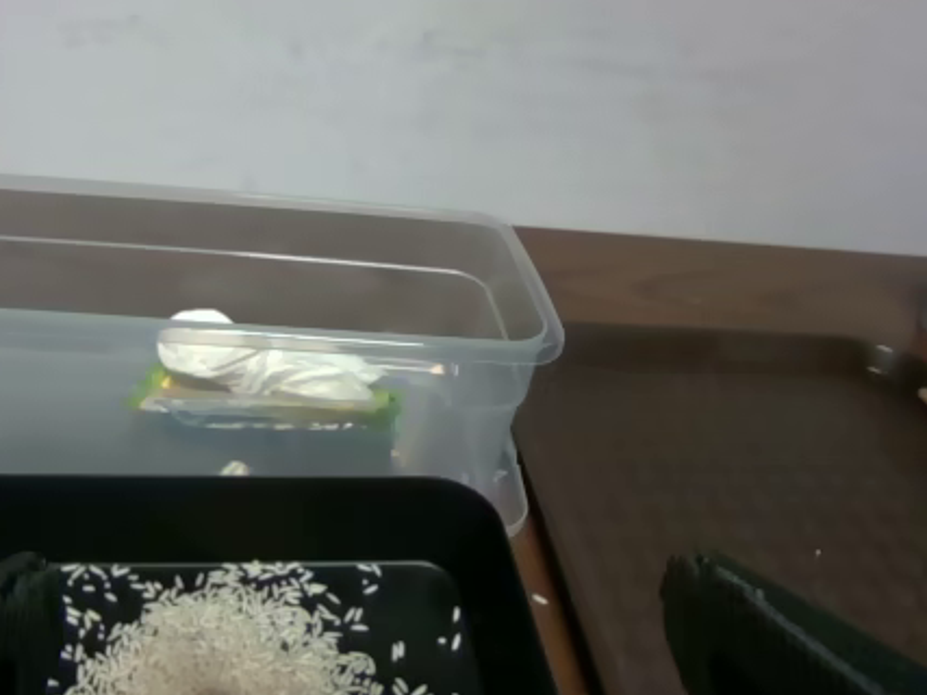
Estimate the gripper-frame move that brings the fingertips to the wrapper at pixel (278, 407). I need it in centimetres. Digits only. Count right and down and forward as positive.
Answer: -3.2, 7.4, 16.5
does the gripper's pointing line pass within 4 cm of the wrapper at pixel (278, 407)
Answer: No.
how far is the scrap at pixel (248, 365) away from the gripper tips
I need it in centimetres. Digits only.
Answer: 17.7
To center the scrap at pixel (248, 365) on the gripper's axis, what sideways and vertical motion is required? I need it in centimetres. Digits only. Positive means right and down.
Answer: -4.2, 5.4
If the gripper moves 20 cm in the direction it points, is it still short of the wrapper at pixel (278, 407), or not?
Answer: No.
